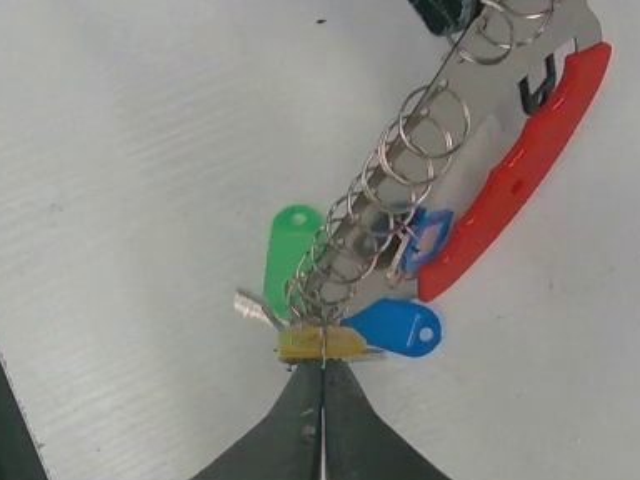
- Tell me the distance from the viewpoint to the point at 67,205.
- 27.2 cm.
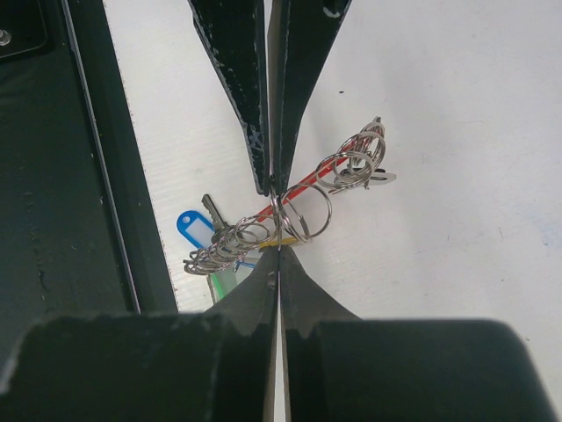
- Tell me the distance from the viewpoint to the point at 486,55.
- 29.2 cm.
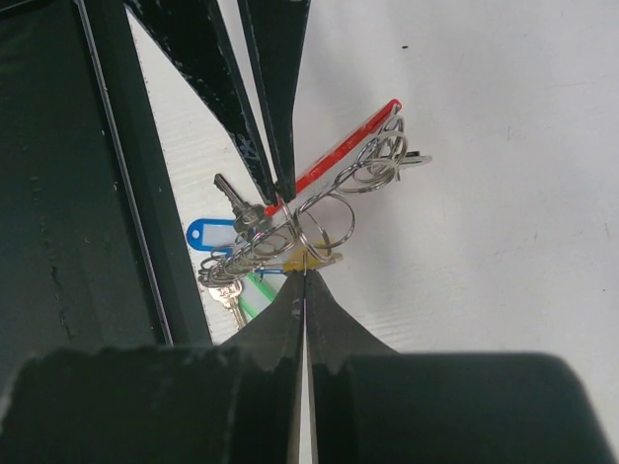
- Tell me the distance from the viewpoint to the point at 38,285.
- 26.9 cm.
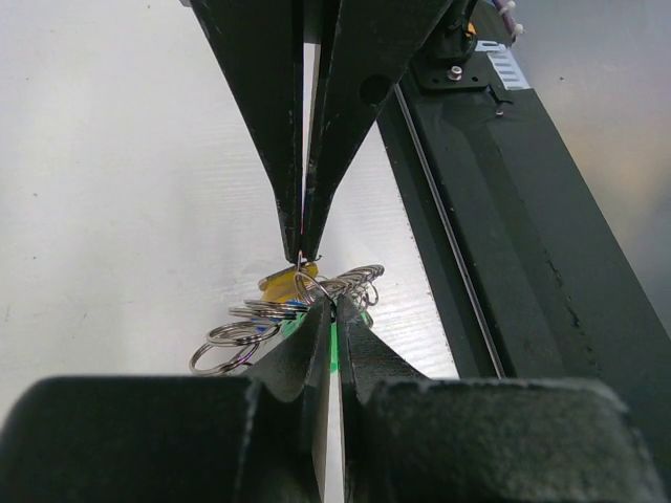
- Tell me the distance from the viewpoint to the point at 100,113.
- 31.4 cm.
